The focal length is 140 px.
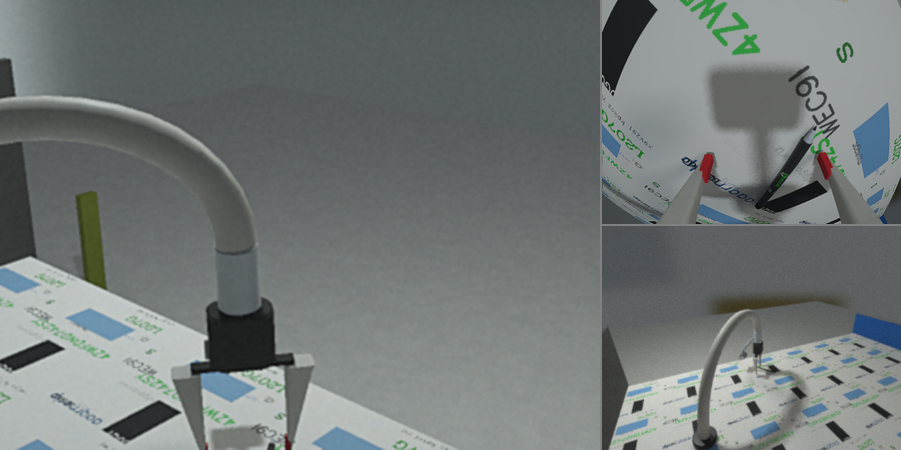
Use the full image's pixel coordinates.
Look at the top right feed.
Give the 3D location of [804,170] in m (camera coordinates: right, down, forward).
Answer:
(0.049, 0.055, 0.119)

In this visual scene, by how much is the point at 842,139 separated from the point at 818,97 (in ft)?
0.164

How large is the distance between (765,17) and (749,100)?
0.160 feet

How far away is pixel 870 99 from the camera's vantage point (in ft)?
0.274

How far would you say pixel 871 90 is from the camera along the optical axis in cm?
8.0

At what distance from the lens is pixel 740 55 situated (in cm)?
7.3

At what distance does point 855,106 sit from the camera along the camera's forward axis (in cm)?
8.7

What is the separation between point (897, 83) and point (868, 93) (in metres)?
0.041

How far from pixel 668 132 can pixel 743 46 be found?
84mm

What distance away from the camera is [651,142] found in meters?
0.106

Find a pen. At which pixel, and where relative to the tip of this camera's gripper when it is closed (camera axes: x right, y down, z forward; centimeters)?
(788, 168), offset (1.8, 1.0, 0.2)

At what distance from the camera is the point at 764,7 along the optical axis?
2.36 inches

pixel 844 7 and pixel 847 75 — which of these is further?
pixel 847 75

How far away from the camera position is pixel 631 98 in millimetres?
85

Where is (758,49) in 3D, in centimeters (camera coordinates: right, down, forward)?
(0.3, -3.3, 7.1)

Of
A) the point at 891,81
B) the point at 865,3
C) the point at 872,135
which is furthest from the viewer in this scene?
the point at 872,135

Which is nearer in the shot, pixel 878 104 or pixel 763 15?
pixel 763 15

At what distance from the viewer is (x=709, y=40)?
69 millimetres
